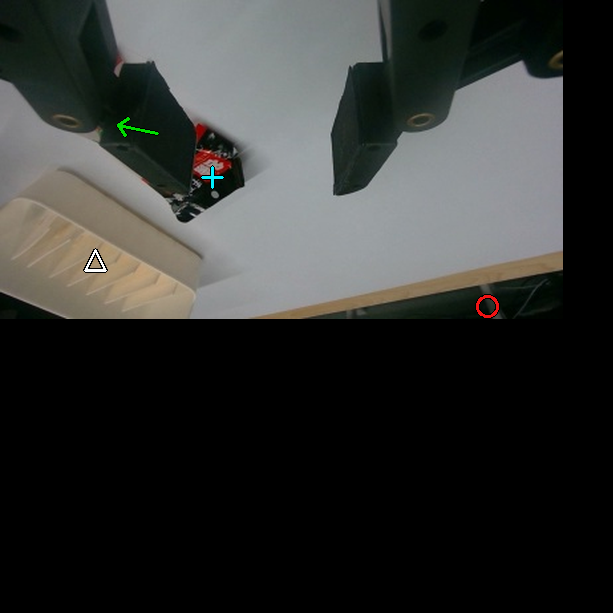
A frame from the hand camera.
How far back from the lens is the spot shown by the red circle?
The spot shown by the red circle sits about 1.355m away.

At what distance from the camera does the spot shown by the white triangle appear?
Maybe 0.346m.

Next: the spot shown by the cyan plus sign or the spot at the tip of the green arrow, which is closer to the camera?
The spot at the tip of the green arrow, I think.

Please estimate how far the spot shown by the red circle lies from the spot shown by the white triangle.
Looks like 1.673m.

